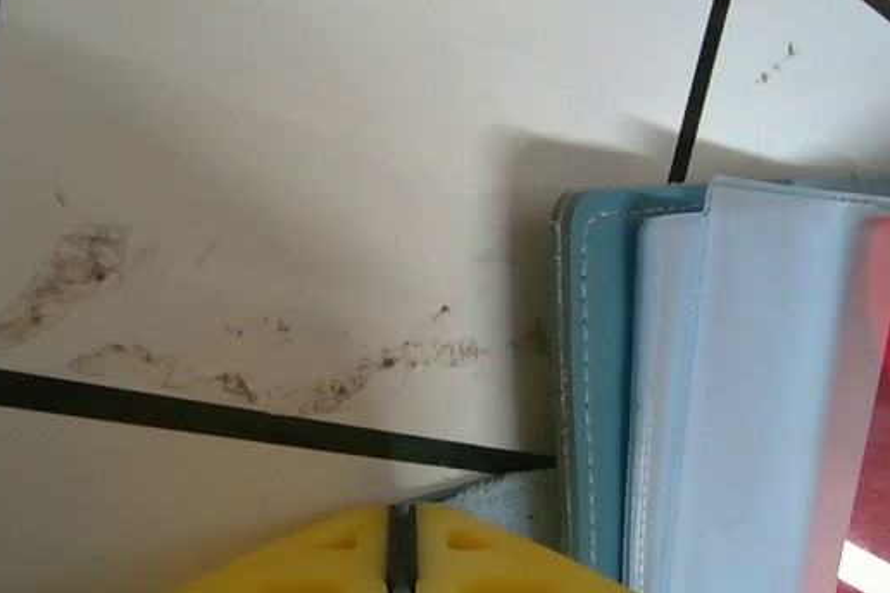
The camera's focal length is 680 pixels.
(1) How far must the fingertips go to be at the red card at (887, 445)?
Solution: 0.088 m
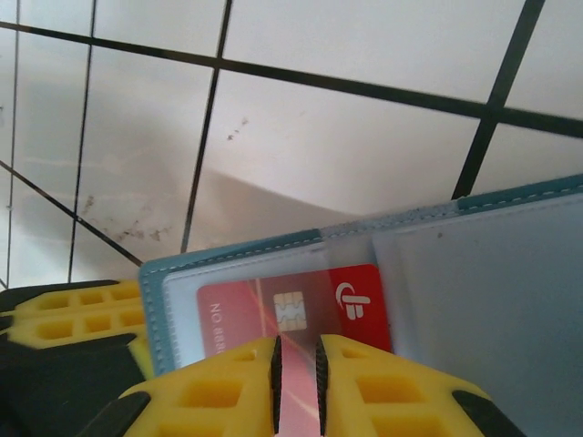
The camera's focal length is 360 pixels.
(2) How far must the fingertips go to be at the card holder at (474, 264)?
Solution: 0.050 m
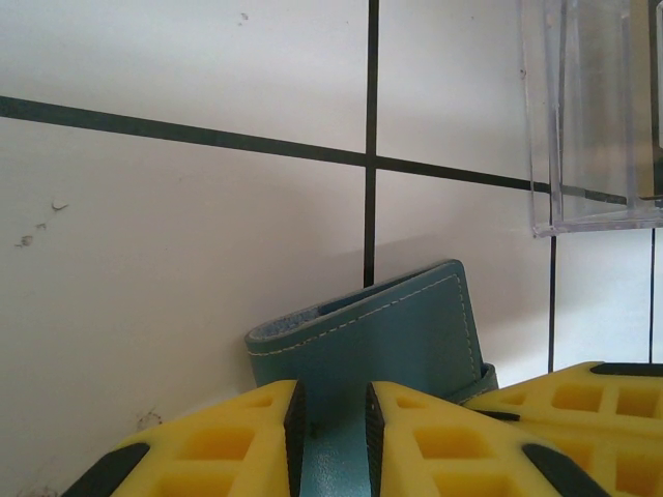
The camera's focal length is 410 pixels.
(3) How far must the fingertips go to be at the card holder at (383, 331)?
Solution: 0.023 m
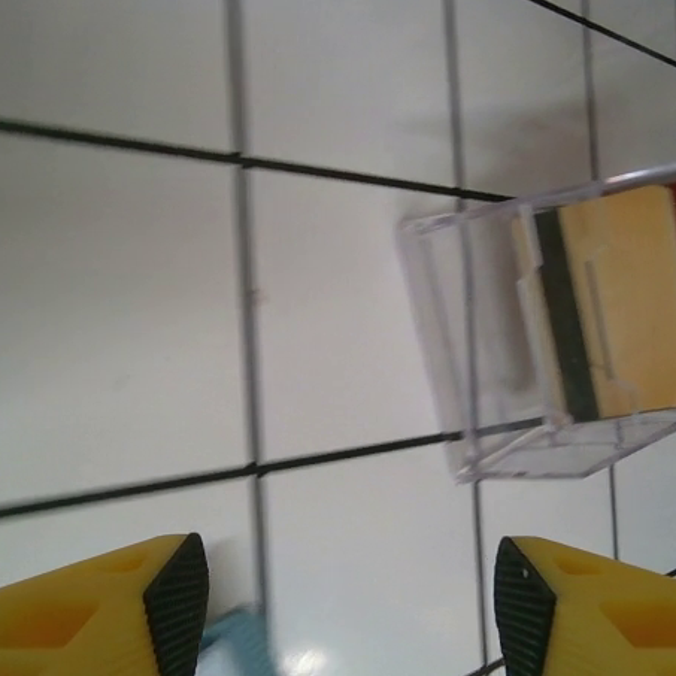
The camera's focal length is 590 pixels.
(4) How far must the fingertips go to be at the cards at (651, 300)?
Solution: 0.183 m
